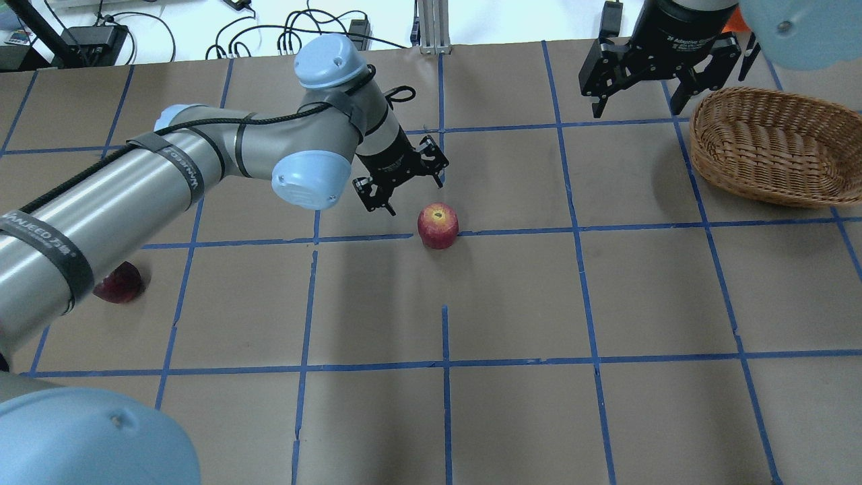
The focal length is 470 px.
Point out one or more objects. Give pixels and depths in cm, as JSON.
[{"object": "red yellow apple", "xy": [438, 222], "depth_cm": 83.0}, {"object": "woven wicker basket", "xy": [785, 148], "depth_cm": 90.0}]
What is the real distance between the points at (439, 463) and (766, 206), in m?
0.745
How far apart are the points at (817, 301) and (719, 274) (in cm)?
15.7
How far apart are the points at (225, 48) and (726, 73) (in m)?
1.108
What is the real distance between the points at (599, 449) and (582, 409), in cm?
6.0
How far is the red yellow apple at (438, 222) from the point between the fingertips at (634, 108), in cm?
37.4
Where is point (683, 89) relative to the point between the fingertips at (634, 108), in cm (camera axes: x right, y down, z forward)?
4.2, -1.2, -3.3
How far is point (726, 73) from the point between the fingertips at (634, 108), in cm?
10.0
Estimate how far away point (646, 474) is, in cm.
70.5
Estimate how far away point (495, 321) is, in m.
0.808
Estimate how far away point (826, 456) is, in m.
0.701
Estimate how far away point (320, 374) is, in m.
0.791
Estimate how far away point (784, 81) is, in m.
0.985
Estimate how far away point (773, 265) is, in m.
0.827
